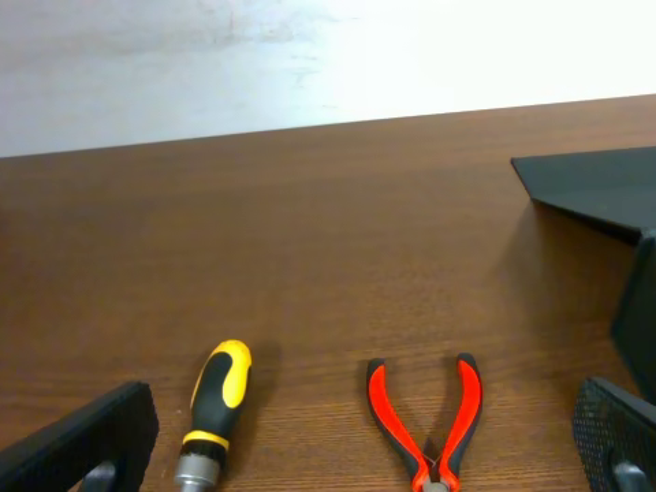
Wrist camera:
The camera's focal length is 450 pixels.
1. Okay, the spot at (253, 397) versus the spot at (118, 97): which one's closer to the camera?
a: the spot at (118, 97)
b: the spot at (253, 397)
b
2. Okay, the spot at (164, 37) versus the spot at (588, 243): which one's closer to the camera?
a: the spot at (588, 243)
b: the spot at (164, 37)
a
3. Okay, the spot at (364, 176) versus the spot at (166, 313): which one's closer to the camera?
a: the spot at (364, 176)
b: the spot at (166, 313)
b
